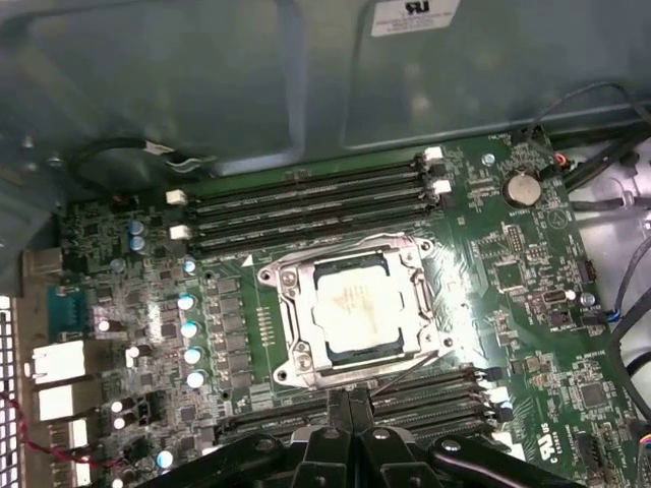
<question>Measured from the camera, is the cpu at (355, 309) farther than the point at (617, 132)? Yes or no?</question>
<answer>No</answer>
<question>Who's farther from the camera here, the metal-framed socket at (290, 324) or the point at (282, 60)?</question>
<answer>metal-framed socket at (290, 324)</answer>
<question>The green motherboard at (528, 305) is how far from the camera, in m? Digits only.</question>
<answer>0.234</answer>
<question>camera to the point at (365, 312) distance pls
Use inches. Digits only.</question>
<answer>8.8</answer>
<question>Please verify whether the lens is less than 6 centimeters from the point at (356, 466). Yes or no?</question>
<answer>No</answer>
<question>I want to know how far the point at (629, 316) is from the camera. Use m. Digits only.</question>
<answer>0.205</answer>
